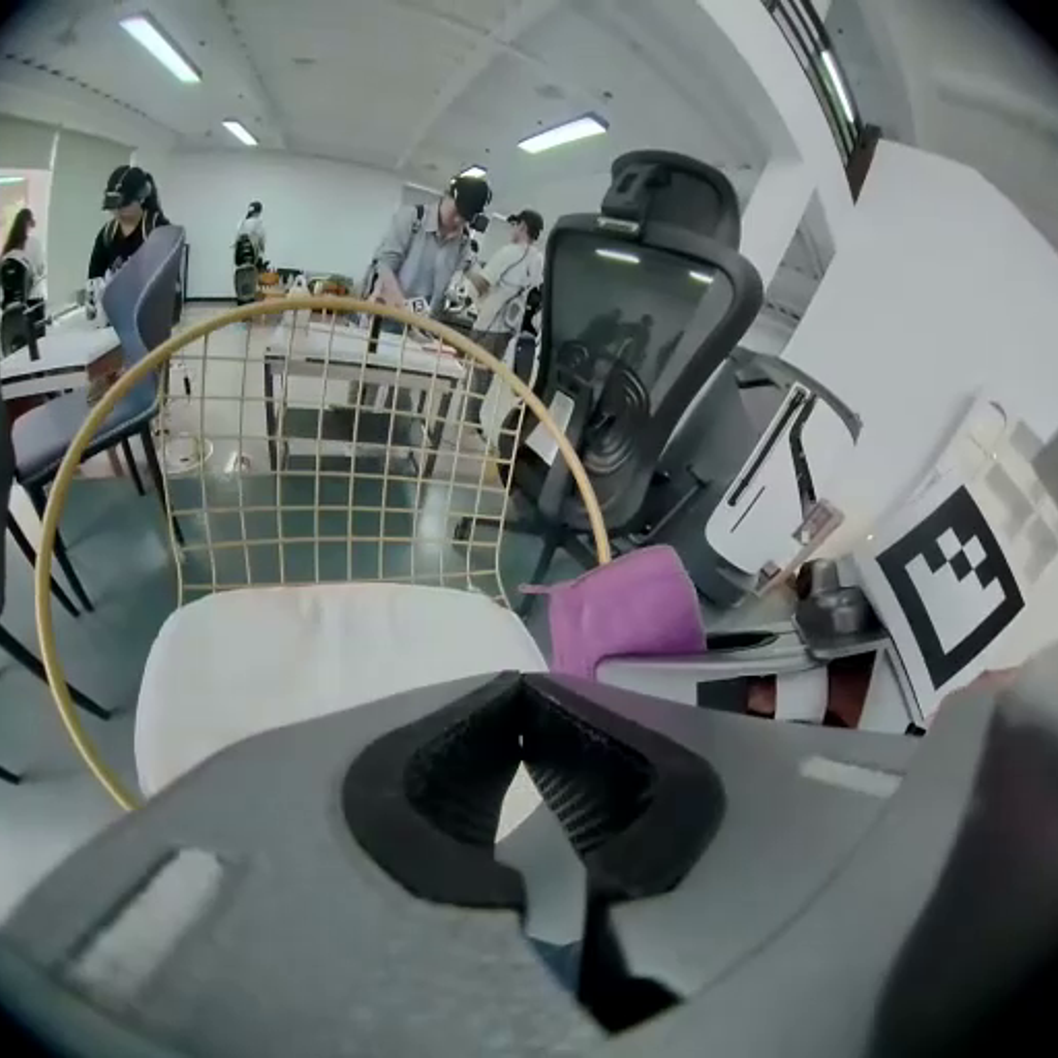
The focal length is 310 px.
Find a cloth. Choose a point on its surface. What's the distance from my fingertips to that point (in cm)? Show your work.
Where the fingertips would meet: at (537, 666), depth ≈ 11.0 cm
Cloth: at (627, 616), depth ≈ 16.0 cm
Ahead = object depth − fingertip depth = 16.0 − 11.0 = 5.0 cm
Right of the fingertips ≈ 5.2 cm
Down from the fingertips ≈ -0.2 cm
Straight-line distance = √(ahead² + right² + down²) = √(5.0² + 5.2² + (-0.2)²) = 7.2 cm
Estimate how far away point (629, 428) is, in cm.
64.0
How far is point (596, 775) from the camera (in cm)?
6.6
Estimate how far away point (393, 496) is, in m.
1.20
